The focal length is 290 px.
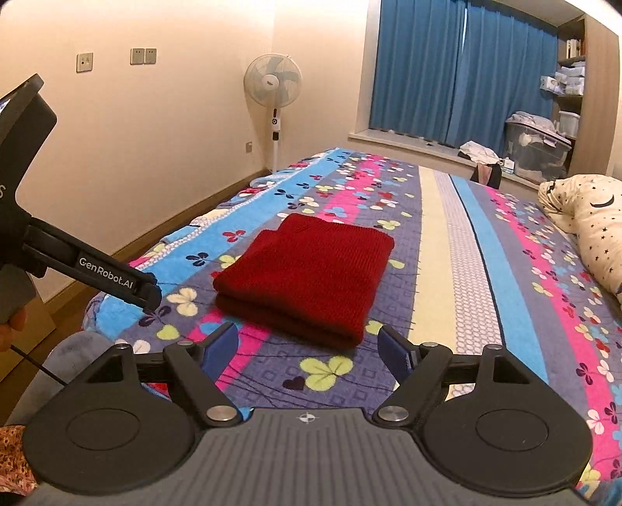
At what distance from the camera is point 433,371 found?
0.245 ft

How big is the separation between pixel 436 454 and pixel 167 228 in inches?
72.74

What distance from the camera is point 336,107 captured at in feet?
6.804

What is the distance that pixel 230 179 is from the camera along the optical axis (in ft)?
7.009

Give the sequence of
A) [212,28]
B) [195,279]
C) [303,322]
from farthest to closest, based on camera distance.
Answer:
[212,28]
[195,279]
[303,322]

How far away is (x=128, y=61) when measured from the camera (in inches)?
36.97

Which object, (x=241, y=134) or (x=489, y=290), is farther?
(x=241, y=134)

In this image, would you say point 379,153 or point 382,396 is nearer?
point 382,396

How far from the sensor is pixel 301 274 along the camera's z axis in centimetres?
48.1

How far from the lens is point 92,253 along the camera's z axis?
0.421 feet

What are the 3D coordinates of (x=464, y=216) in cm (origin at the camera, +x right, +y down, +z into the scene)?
(61.4, -17.3, 101.5)

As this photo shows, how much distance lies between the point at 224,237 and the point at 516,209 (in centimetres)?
143.9

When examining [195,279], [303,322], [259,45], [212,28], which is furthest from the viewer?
[259,45]

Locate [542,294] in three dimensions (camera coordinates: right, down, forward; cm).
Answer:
(66.8, 9.4, 62.5)

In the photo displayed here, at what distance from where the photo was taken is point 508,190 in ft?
6.101

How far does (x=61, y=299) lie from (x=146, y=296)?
4.441 feet

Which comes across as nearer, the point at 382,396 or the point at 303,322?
the point at 382,396

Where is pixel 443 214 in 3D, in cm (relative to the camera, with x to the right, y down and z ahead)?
(50.8, -17.4, 100.1)

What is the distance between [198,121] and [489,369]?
1.922 m

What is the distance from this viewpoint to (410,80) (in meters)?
2.264

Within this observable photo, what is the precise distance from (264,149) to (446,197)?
5.596 feet

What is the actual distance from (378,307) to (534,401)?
49.0cm

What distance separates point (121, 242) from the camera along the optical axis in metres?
1.325
